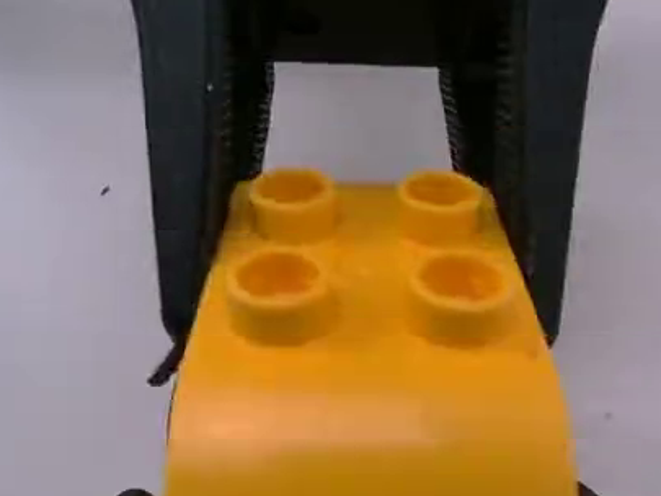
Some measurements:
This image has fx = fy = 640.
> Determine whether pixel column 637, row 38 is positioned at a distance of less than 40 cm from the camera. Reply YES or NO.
YES
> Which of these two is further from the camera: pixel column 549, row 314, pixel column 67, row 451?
pixel column 67, row 451
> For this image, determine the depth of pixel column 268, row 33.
13.0 cm
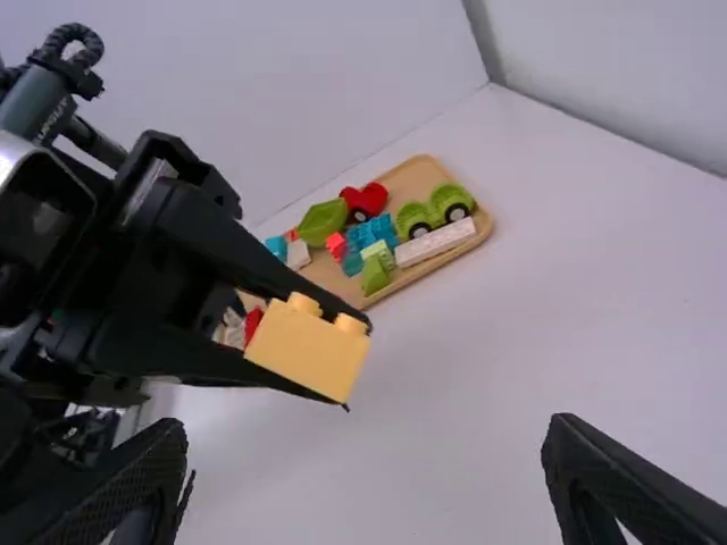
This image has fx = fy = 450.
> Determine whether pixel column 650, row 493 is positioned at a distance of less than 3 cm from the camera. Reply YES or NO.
NO
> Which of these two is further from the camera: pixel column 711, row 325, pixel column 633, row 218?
pixel column 633, row 218
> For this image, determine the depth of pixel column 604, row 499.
7.2 cm
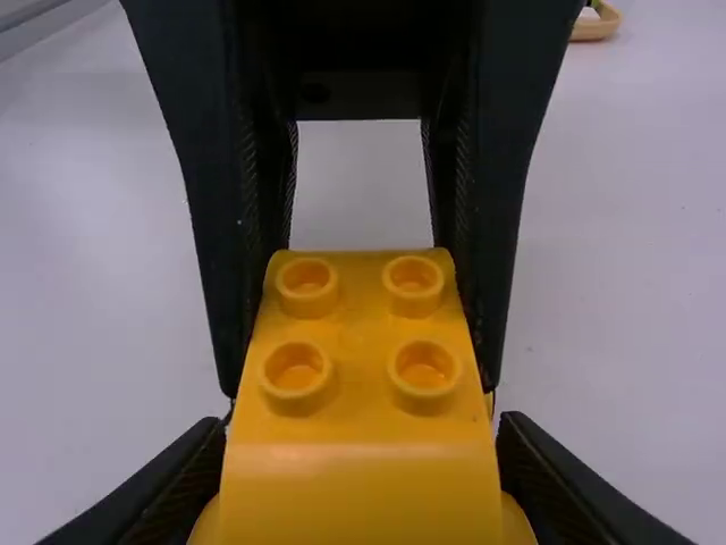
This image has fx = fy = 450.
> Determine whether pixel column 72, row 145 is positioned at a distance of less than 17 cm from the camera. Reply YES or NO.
NO
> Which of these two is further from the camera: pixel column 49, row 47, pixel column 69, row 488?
pixel column 49, row 47
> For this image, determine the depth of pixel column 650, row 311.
14.5 cm
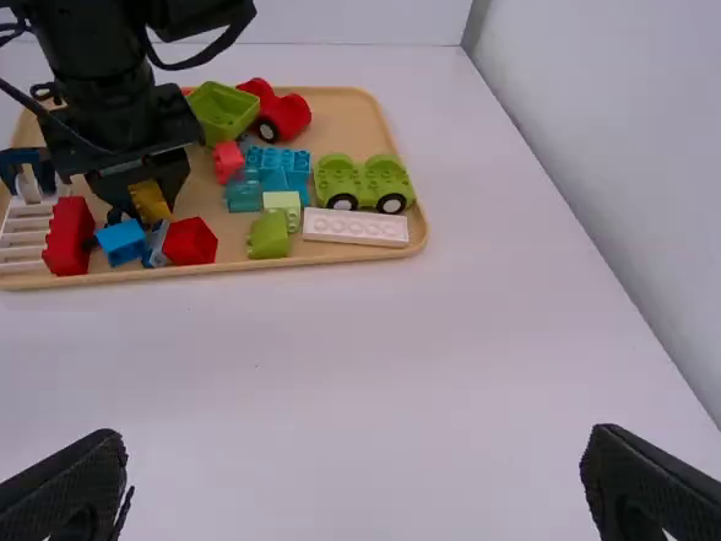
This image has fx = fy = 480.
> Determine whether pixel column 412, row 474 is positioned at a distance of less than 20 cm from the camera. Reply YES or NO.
NO
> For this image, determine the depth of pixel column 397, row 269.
43.5 cm
